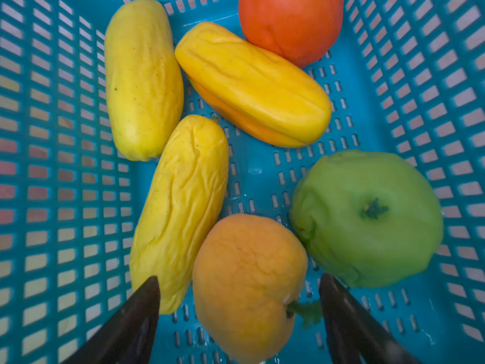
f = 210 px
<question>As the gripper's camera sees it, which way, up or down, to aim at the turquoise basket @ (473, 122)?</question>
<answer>Up</answer>
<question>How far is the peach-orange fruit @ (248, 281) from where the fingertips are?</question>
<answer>~0.9 centimetres</answer>
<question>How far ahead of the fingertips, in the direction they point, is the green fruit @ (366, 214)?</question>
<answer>~1.0 centimetres</answer>
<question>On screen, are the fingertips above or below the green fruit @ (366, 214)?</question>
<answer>Below</answer>
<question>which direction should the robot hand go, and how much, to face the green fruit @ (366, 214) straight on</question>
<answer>Right: 5.4 centimetres, up: 3.1 centimetres</answer>
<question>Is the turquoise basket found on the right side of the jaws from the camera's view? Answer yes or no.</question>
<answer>Yes</answer>
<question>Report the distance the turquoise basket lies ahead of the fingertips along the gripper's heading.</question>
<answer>~4.4 centimetres</answer>
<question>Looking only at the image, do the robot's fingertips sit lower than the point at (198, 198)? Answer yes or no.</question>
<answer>Yes</answer>
